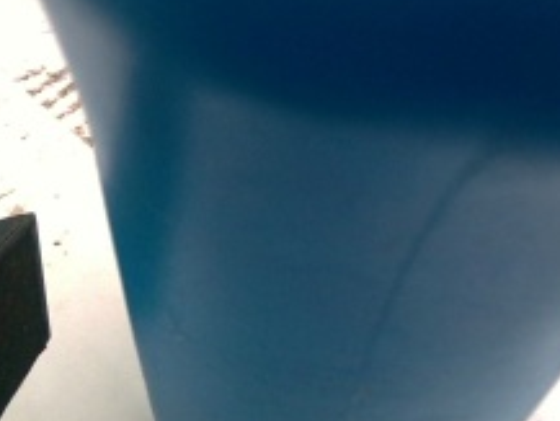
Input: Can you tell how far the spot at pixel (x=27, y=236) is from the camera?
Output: Approximately 8.5 centimeters.
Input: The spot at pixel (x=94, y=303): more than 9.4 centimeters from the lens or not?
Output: Yes.
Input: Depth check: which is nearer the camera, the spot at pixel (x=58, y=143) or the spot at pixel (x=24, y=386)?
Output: Going with the spot at pixel (x=24, y=386).
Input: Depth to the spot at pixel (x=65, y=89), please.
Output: The spot at pixel (x=65, y=89) sits about 24.7 centimeters away.
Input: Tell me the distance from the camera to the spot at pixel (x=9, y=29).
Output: Roughly 27.4 centimeters.
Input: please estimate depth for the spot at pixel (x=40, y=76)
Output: 25.2 centimeters from the camera.
